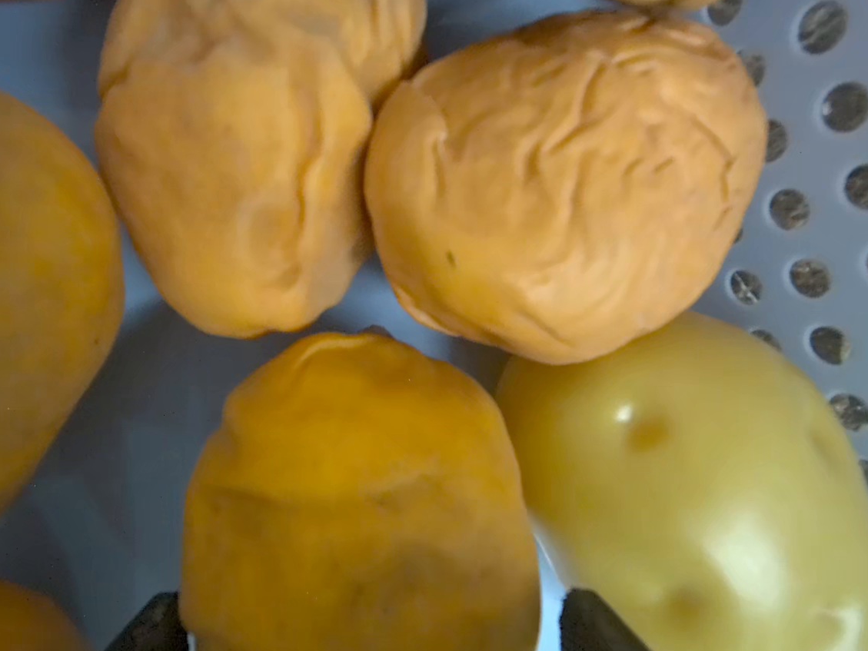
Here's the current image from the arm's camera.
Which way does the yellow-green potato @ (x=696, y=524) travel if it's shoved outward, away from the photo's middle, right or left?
Right.
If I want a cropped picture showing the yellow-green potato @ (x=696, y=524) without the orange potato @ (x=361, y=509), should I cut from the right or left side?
Left.
